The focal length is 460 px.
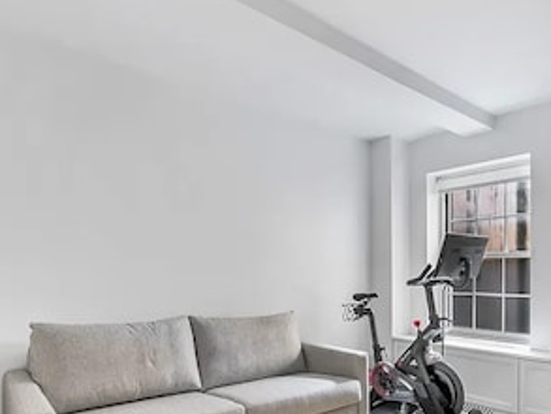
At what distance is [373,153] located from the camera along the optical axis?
443 centimetres

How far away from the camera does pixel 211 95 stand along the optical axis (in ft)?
11.7

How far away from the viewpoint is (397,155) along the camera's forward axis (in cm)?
425

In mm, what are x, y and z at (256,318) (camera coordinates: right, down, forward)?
(-100, 777, 3196)

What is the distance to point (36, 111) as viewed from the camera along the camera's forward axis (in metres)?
3.02

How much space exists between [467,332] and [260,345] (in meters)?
1.92

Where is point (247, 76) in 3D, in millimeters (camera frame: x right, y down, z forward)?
(-121, -793, 3167)

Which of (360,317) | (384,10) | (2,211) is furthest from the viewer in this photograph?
(360,317)

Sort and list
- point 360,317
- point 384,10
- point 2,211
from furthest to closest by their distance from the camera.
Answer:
point 360,317, point 2,211, point 384,10

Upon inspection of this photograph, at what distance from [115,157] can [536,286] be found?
2994mm

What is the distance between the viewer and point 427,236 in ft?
13.3

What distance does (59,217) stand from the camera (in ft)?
9.81

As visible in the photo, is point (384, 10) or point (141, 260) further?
point (141, 260)

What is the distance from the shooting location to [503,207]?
11.9ft

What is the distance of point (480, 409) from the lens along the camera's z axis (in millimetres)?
3103

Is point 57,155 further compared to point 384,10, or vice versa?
point 57,155

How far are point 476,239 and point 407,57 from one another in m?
1.27

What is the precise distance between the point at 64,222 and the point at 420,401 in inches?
98.8

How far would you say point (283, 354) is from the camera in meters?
3.11

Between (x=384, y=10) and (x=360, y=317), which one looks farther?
(x=360, y=317)

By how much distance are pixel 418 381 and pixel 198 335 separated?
152cm

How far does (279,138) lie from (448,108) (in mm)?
1349

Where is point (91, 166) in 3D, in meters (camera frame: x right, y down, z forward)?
(-1.01, -0.20, 3.12)
